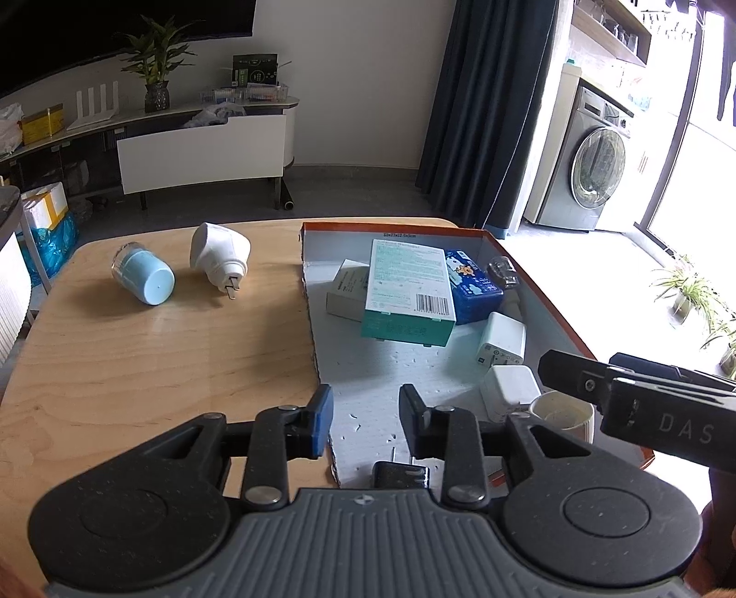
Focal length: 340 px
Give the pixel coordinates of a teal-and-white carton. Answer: <407, 295>
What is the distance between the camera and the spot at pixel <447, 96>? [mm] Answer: About 1249 millimetres.
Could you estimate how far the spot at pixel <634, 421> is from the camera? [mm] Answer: Approximately 85 millimetres.
